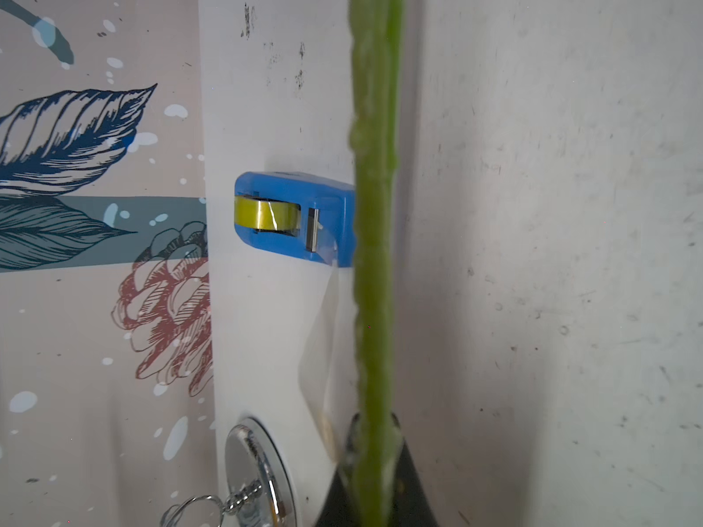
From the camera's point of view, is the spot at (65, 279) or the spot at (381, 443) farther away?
the spot at (65, 279)
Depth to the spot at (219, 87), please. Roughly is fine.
377 mm
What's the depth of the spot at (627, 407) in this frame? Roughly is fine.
112 mm
